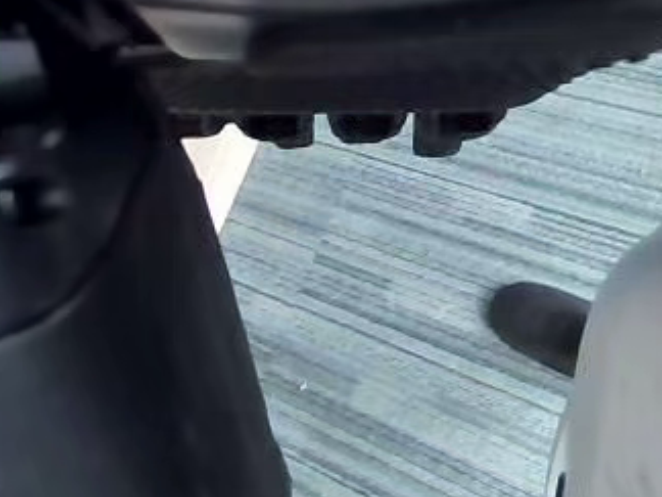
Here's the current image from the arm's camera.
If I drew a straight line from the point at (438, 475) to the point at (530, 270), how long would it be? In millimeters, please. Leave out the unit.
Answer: 210
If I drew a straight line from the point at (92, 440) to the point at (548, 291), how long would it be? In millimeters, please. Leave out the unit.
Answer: 579
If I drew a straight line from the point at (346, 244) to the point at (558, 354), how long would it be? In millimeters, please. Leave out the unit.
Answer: 229
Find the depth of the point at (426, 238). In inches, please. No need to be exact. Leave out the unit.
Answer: 25
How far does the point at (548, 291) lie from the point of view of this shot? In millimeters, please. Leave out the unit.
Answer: 579
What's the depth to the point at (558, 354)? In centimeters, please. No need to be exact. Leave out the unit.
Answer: 55
